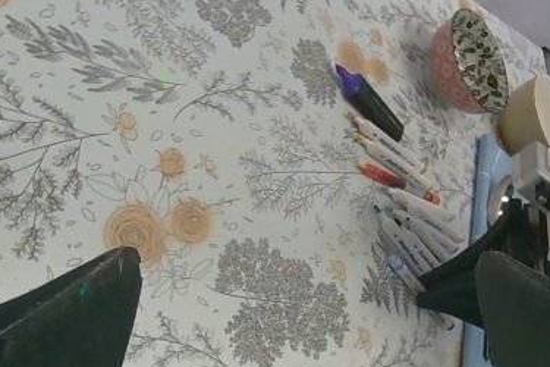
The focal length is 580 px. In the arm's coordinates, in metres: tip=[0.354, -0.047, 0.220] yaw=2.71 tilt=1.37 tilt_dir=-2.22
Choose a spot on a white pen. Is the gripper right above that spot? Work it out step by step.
White pen: at (364, 126)
Spot straight below the gripper: (15, 338)
Gap right in the picture: about 0.256 m
Gap up in the picture: about 0.212 m
Picture right, in the arm's axes = (cos(yaw), sin(yaw)) = (cos(2.71), sin(2.71)) = (-0.908, 0.418)
Picture up, in the arm's axes = (-sin(yaw), cos(yaw)) = (-0.418, -0.908)
Move = gap right * picture right + gap up * picture up = 0.256 * (-0.908, 0.418) + 0.212 * (-0.418, -0.908) = (-0.321, -0.085) m
Target = tip + move = (0.354, -0.047) + (-0.321, -0.085) = (0.033, -0.132) m
Distance to move = sqrt((-0.321)^2 + (-0.085)^2) = 0.332 m
Lined up (within 0.02 m)? 0.332 >= 0.02, so no
